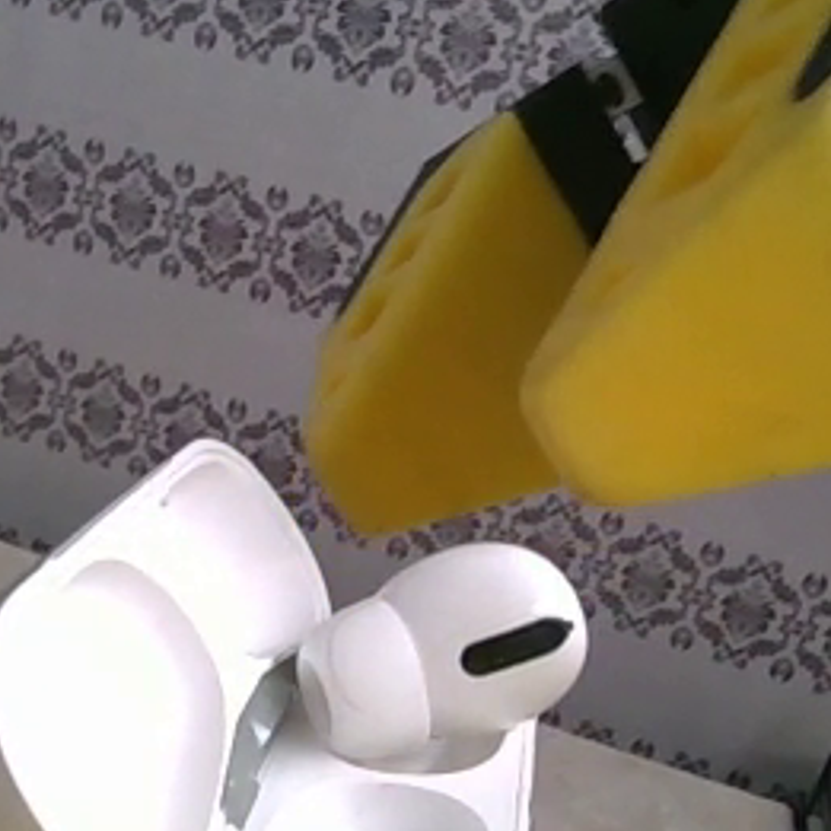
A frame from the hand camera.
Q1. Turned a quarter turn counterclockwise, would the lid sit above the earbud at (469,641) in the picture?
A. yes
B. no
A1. B

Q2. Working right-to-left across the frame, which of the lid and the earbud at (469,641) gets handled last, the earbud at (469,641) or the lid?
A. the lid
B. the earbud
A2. A

